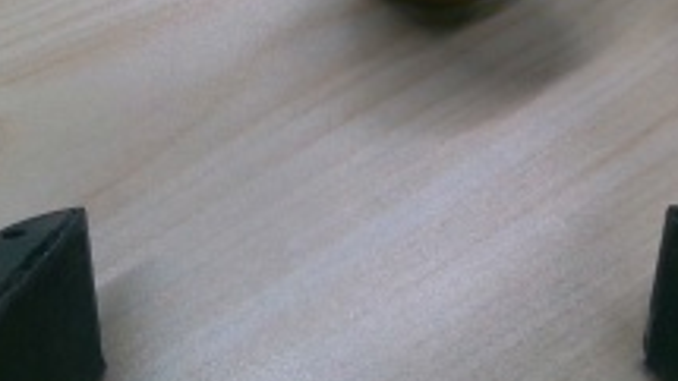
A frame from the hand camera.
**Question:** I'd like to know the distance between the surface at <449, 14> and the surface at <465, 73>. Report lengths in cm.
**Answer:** 1.5

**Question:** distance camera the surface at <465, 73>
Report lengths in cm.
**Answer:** 13.3

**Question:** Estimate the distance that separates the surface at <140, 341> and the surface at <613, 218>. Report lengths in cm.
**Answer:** 8.2

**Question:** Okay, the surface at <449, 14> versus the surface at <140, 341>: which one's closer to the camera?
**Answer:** surface at <140, 341>

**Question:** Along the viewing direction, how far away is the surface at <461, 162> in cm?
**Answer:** 12.4

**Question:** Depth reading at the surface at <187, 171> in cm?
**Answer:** 12.0

